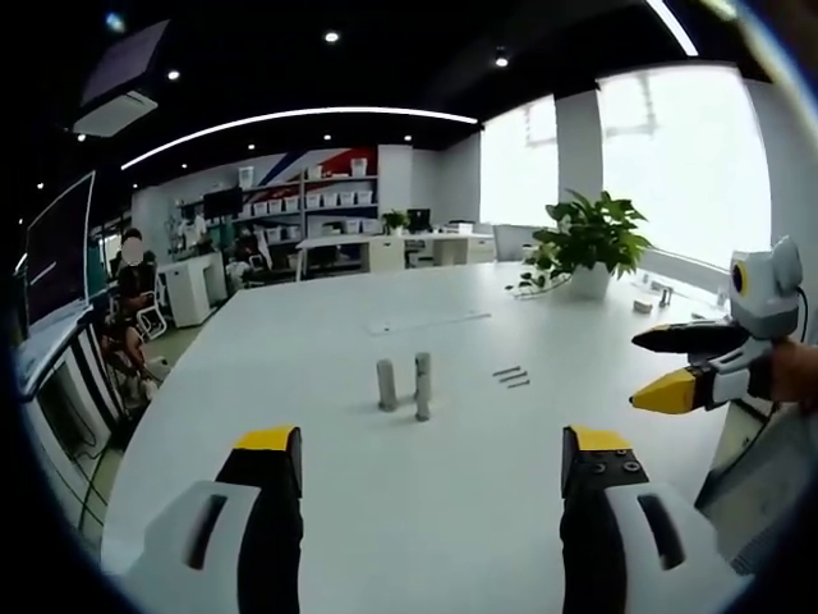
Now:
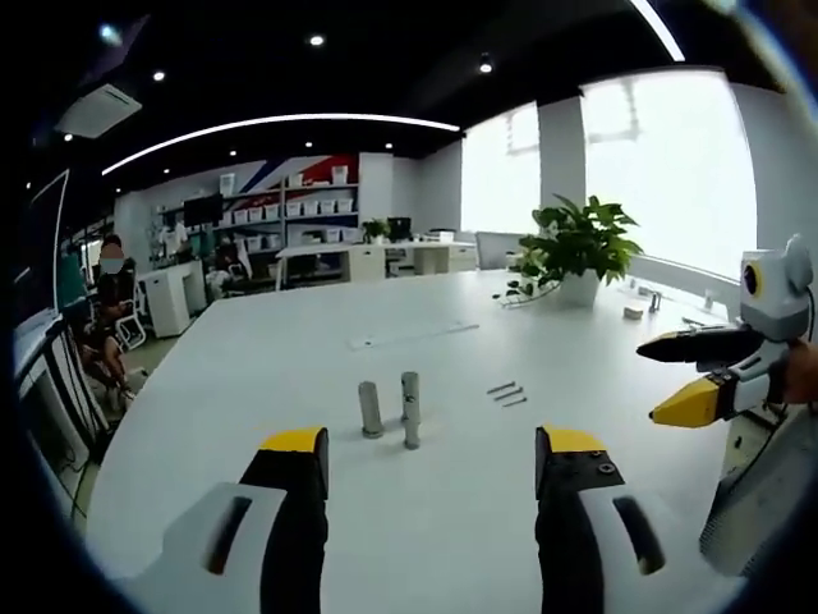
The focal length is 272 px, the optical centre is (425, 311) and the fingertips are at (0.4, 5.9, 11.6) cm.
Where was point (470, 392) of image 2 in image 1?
[478, 373]
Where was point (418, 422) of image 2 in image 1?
[429, 397]
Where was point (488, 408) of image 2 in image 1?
[494, 388]
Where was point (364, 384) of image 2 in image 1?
[382, 362]
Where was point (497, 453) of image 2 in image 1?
[500, 428]
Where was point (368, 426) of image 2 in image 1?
[384, 400]
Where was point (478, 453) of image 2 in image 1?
[482, 427]
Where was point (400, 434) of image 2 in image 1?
[412, 408]
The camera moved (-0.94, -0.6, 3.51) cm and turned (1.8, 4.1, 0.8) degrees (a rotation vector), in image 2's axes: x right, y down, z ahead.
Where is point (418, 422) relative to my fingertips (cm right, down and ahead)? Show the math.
In image 1: (429, 397)
Lens distortion: too large to triangulate
Estimated depth ≈ 27.9 cm
Right of the camera ≈ -0.7 cm
Down from the camera ≈ 12.1 cm
From the fingertips = (right, down, depth) - fingertips = (-0.7, 12.1, 27.9) - (0.4, 5.9, 11.6) = (-1.1, 6.2, 16.3) cm
If I closed now, would that point be between the fingertips? no
